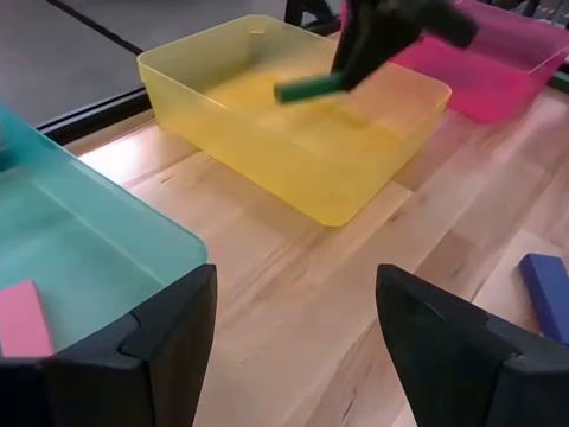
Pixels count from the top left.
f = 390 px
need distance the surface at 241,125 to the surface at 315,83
It comes to 9.8 centimetres.
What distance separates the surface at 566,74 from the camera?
The surface at 566,74 sits about 54.2 centimetres away.
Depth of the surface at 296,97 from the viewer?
Close to 36.5 centimetres.
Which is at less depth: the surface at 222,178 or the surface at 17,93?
The nearer one is the surface at 222,178.
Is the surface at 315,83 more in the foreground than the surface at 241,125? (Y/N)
N
